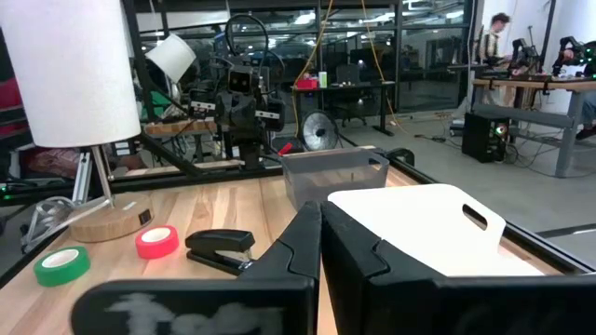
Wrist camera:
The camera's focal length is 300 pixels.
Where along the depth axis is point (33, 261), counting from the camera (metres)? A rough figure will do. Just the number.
0.47
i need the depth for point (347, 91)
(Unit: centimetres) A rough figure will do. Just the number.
420
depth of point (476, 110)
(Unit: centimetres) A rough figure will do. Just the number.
353
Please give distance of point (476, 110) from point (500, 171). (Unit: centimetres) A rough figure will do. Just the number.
88
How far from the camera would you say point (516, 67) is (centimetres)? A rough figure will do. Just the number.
322
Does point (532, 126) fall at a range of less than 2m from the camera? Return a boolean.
false
